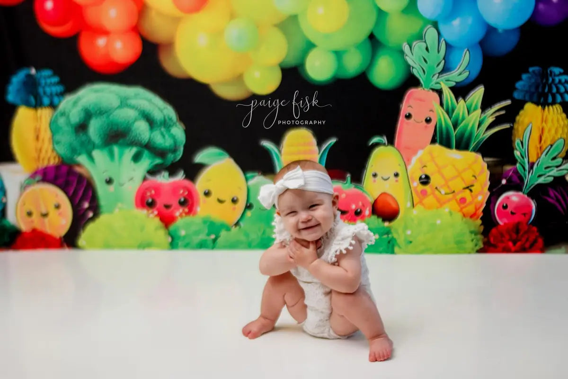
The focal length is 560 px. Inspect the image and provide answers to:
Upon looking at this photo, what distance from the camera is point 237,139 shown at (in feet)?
10.4

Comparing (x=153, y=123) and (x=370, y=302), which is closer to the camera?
(x=370, y=302)

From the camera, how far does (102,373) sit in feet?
5.43

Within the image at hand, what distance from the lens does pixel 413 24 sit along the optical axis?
296cm

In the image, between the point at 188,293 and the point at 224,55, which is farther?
the point at 224,55

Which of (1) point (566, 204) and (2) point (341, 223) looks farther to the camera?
(1) point (566, 204)

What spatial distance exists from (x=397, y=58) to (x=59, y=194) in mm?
2104

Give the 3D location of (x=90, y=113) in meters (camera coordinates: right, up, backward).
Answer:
(-1.12, 0.44, -3.23)

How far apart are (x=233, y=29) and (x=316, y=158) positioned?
0.85m

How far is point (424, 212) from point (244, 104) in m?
1.17

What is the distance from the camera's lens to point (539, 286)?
2459 mm

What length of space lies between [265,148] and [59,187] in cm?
126

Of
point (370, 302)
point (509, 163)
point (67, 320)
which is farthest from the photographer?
point (509, 163)

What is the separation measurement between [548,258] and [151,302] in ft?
6.81

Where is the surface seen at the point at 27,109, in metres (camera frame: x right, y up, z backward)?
(-1.50, 0.47, -3.27)

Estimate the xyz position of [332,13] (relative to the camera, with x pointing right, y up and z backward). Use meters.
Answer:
(0.26, 0.94, -2.97)

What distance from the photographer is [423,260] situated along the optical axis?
297cm

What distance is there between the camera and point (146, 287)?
2.53 meters

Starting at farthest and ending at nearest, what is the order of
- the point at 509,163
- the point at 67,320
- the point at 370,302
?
the point at 509,163 > the point at 67,320 > the point at 370,302

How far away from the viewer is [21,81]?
10.7 feet

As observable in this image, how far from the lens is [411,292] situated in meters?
2.41

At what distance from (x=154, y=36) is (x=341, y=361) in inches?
85.8

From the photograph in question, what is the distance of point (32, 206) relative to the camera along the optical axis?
3344mm
